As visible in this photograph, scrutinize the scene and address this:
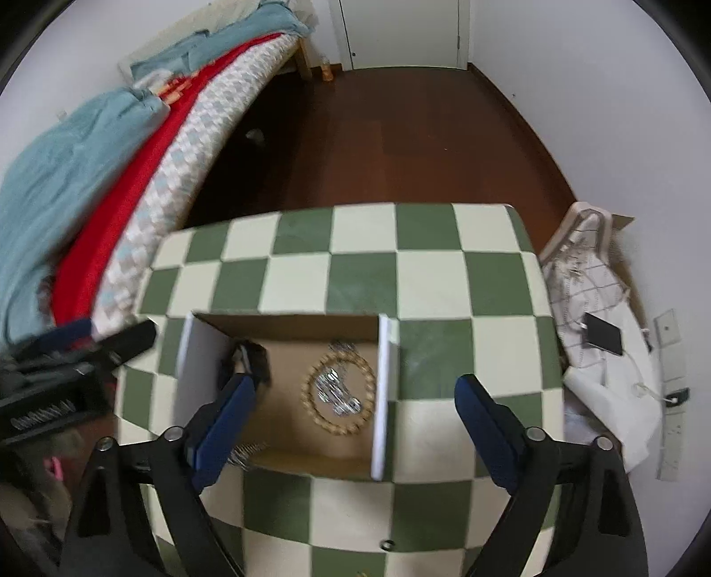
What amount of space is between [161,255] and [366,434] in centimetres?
40.3

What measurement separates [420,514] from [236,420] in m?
0.215

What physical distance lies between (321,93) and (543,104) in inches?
50.63

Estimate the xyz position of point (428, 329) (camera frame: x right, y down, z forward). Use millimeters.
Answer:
(74, 27, 264)

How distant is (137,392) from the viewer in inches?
10.92

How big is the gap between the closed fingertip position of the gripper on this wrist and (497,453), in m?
0.077

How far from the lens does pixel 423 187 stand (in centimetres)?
91.5

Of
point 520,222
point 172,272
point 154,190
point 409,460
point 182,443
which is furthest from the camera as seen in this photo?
point 154,190

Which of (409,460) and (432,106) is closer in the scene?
(409,460)

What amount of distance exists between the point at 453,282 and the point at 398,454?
18.2 centimetres

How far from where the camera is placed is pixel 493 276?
10.85 inches

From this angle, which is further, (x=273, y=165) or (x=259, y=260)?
(x=273, y=165)

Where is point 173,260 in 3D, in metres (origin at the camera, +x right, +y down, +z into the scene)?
(-0.278, -0.064, 0.355)

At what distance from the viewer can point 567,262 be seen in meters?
0.501

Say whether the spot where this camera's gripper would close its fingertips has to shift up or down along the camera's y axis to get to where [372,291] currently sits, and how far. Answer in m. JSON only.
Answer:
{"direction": "up", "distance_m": 0.047}

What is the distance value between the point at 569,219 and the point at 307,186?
89.5 cm

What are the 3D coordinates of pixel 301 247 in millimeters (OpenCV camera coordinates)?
(-62, -66, 324)

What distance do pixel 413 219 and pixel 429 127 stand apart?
3.544ft

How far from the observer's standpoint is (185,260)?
35.0cm

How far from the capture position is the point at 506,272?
275 millimetres

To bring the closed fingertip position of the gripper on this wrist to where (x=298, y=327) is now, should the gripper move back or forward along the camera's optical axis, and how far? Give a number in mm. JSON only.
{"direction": "forward", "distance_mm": 110}

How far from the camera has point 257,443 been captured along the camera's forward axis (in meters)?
0.240

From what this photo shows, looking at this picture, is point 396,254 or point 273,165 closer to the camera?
point 396,254

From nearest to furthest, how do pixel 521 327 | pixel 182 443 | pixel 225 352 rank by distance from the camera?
pixel 182 443, pixel 521 327, pixel 225 352

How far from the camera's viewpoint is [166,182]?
1.481 feet

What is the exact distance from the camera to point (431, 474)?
0.685 feet

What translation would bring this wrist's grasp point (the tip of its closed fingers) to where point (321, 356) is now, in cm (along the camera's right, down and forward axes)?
(-3.3, 1.8, 13.8)
